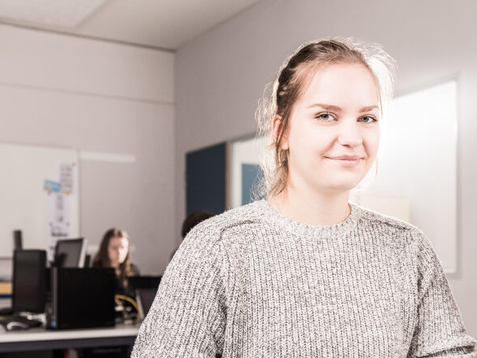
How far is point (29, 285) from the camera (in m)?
4.160
